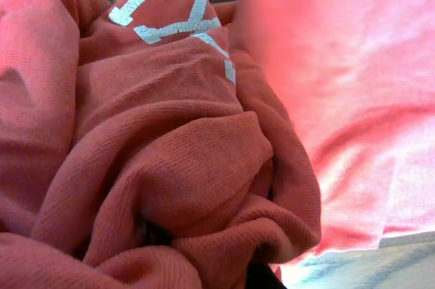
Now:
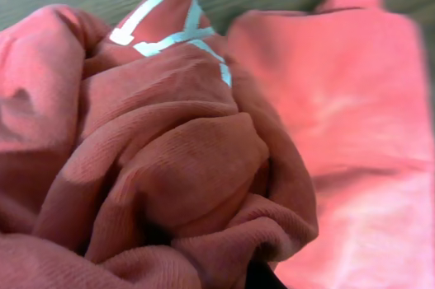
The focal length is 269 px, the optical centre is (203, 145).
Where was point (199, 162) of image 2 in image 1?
moved
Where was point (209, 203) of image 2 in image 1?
moved
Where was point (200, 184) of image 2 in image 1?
moved
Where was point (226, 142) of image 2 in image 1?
moved
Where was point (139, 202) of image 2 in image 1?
on the gripper
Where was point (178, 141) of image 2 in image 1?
moved
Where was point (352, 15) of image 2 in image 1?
out of view
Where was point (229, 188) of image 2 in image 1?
moved
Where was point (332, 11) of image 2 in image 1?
out of view
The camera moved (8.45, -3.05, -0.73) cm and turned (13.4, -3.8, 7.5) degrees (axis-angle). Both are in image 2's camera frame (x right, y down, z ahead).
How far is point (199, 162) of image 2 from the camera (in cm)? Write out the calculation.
Match in image 1: it moved, so can't triangulate
Depth ~ 7.4 cm
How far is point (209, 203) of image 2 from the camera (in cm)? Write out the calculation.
Match in image 1: it moved, so can't triangulate
Depth ~ 7.3 cm
